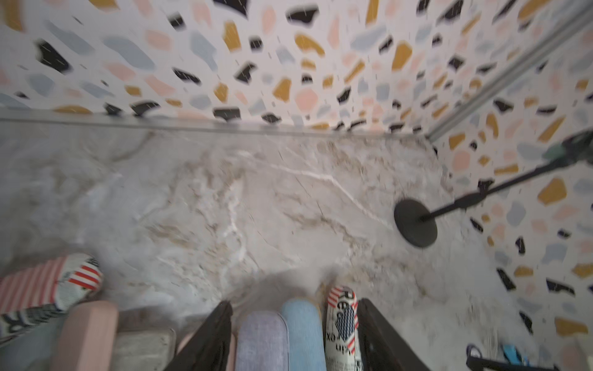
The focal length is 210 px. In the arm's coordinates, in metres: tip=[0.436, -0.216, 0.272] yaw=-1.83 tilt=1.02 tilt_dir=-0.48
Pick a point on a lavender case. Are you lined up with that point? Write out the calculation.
Lavender case: pixel (262, 340)
Spot straight below the gripper: (235, 315)
Gap right in the image ~ 0.026 m
Gap up in the image ~ -0.024 m
Image right, in the arm's axes = (cos(yaw), sin(yaw)) = (cos(-1.83), sin(-1.83)) = (-0.256, -0.967)
Image up, in the arm's axes = (-sin(yaw), cos(yaw)) = (0.967, -0.256)
Move = gap right * image right + gap up * image up = 0.026 * (-0.256, -0.967) + (-0.024) * (0.967, -0.256) = (-0.030, -0.019) m
Target = tip + move = (0.436, -0.216) + (-0.030, -0.019) = (0.406, -0.235) m
Length of the move = sqrt((-0.030)**2 + (-0.019)**2) = 0.036 m
Lined up (within 0.02 m)? 0.036 >= 0.02, so no
